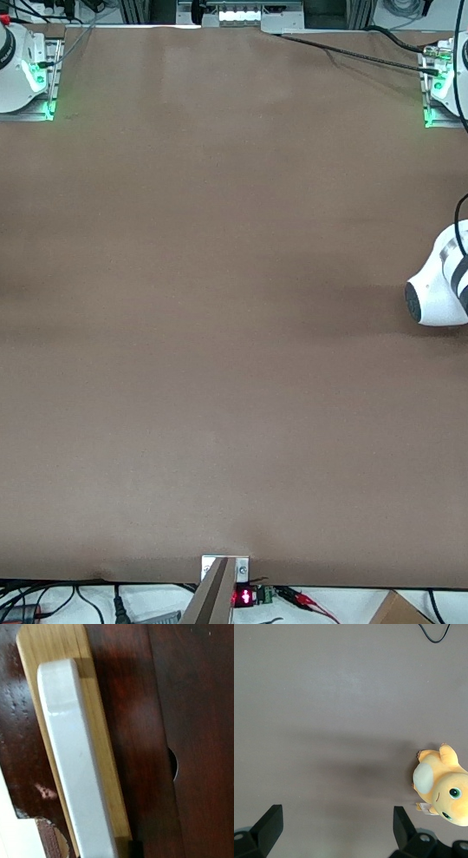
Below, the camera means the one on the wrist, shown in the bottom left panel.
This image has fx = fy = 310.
Estimate the camera's range to the white loop handle located at (82, 795). In cm, please. Round it. Say it as you would aloud. twelve centimetres
the depth at the point at (229, 828)? In cm, please. Round it. Say it as you would aloud. twenty-six centimetres
Need to know if the point at (194, 645) is further from the camera than the point at (76, 653). (yes/no) yes
